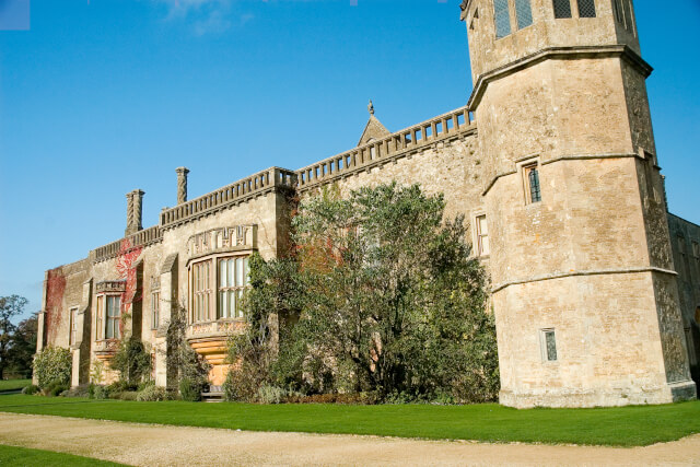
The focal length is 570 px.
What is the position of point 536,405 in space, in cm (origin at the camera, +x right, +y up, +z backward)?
(369, -340, -1129)

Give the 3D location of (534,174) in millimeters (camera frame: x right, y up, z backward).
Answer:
(4009, 1285, -12406)

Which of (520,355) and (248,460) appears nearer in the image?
(248,460)

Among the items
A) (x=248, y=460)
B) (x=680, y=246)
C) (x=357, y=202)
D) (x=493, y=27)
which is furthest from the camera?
(x=680, y=246)

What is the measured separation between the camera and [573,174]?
1180 cm

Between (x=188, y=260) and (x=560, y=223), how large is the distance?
14444mm

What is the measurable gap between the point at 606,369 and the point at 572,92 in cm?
574

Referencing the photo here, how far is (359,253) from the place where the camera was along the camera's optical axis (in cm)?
1566

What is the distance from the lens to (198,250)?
21.3 meters

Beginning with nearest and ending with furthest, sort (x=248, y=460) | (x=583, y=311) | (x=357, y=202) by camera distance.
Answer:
(x=248, y=460)
(x=583, y=311)
(x=357, y=202)

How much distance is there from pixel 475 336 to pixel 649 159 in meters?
5.76

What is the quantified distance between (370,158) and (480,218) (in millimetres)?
4696

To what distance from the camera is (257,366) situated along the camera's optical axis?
17844 millimetres

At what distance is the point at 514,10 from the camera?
13.0 meters

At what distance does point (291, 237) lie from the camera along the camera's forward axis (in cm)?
1994

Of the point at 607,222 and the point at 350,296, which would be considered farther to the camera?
the point at 350,296

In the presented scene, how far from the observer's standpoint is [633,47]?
1298 centimetres

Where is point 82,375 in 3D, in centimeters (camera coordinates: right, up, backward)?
(-1335, -710, -2847)

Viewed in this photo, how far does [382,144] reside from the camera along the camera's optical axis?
60.0 ft

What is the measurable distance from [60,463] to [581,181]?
10.5 metres

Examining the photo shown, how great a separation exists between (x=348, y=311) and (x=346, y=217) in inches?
108

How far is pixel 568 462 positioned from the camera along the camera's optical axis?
20.2 feet
